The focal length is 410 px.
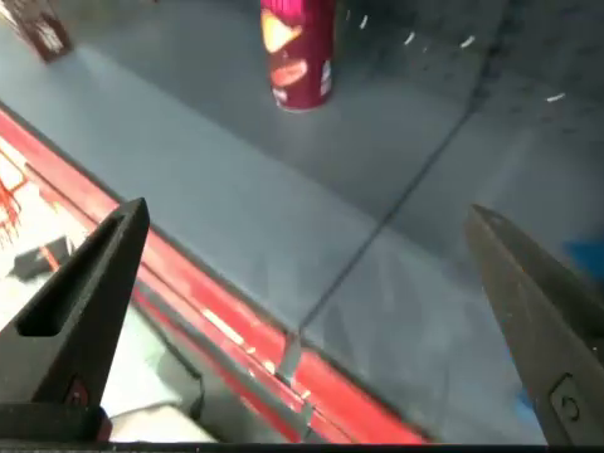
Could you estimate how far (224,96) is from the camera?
0.436m

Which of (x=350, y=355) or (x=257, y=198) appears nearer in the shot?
(x=350, y=355)

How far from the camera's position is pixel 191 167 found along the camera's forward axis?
39.4cm

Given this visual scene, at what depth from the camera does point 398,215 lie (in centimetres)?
35.8

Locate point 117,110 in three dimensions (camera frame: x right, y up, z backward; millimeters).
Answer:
(-201, 127, -437)

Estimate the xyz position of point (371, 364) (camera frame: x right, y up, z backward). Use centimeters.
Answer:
(5.0, -9.9, -29.9)

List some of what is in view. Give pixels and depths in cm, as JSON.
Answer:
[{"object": "can", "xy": [297, 50], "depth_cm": 34.8}]

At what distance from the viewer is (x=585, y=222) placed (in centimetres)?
34.9

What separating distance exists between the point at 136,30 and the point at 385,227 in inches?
15.69

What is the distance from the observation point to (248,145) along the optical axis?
15.90 inches

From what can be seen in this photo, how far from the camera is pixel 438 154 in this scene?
0.388 meters

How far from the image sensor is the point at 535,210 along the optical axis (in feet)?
1.168

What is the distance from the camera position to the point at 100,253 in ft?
0.315

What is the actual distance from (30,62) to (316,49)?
1.226 ft

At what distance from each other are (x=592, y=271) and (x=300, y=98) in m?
0.283

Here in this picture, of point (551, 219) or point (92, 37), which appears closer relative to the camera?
point (551, 219)

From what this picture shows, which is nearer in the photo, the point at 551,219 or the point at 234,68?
the point at 551,219

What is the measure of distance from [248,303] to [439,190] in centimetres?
19.2
